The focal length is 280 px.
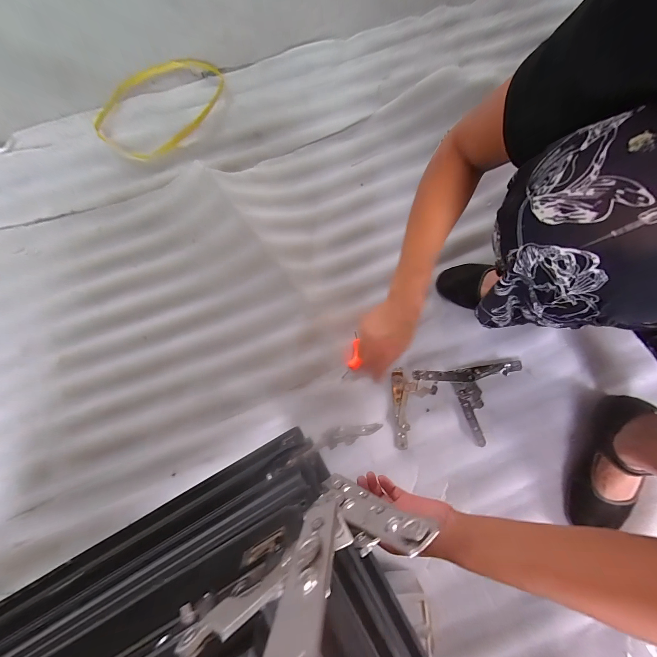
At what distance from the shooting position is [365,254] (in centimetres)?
58.9

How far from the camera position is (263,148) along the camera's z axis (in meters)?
0.649

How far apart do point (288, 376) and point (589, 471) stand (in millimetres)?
569

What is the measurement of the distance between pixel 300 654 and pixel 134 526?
490 mm

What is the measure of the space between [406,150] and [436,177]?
0.349 m

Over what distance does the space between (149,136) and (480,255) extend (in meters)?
0.784

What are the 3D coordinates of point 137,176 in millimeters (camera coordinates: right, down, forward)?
(-424, -338, 618)

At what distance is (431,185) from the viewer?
0.379 metres

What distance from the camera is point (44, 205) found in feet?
1.888

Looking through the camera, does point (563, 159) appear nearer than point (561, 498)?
Yes

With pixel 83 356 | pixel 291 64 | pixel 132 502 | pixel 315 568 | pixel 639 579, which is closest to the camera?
pixel 315 568

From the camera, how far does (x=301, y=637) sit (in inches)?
3.42

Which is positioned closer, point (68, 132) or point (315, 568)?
point (315, 568)

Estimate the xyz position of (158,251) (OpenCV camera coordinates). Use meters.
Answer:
(-0.356, -0.162, 0.582)

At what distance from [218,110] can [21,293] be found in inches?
22.06

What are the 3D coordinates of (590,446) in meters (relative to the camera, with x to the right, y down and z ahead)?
(0.479, 0.215, 0.509)

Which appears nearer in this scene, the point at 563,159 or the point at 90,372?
the point at 563,159

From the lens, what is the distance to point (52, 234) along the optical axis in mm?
567

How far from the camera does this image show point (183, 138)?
61.6 cm

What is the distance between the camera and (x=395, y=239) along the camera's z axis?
23.46 inches

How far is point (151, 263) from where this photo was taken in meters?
0.581

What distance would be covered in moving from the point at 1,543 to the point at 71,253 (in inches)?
20.52

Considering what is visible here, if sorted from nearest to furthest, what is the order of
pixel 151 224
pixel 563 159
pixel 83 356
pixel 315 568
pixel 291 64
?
pixel 315 568, pixel 563 159, pixel 83 356, pixel 151 224, pixel 291 64
